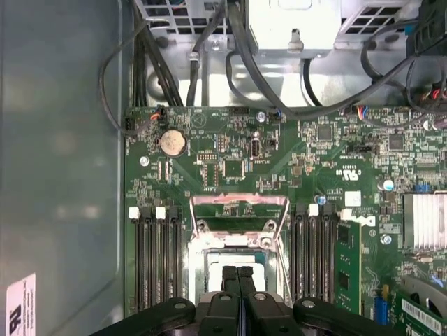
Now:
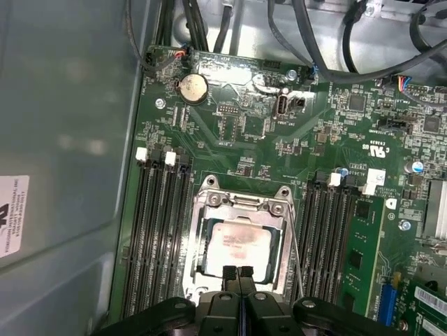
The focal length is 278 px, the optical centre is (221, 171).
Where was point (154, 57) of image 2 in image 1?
[133, 119]
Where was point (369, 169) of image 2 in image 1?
[346, 192]
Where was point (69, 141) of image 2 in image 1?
[65, 227]
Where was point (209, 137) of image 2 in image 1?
[193, 185]
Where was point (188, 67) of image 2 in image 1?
[165, 123]
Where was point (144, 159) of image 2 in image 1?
[136, 217]
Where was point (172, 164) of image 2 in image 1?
[163, 217]
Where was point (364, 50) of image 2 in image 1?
[325, 81]
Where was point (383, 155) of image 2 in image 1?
[356, 178]
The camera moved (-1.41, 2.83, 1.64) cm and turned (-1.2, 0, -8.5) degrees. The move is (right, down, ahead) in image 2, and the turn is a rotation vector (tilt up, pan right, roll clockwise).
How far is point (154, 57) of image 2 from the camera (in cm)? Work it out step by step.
In image 1: (133, 119)
Lens distortion: small
Without the rotation = (133, 119) rotated by (1.2, 0, 8.5) degrees = (142, 100)
Shift in y = 100 - 57 = 43 px
Pixels from centre = 100 - 171 = -71 px
Depth = (focal length * move down - pixels from centre * move ahead) / shift = (278 * 2.83 - (-71) * 1.64) / 43 = (786.74 - (-116.44)) / 43 = 903.18 / 43 = 21.0 cm
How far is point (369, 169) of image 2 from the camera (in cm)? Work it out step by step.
In image 1: (346, 192)
Lens distortion: small
Without the rotation = (346, 192) rotated by (1.2, 0, 8.5) degrees = (342, 204)
Shift in y = 204 - 169 = 35 px
Pixels from centre = 204 - 171 = 33 px
Depth = (focal length * move down - pixels from centre * move ahead) / shift = (278 * 2.83 - 33 * 1.64) / 35 = (786.74 - 54.12) / 35 = 732.62 / 35 = 20.9 cm
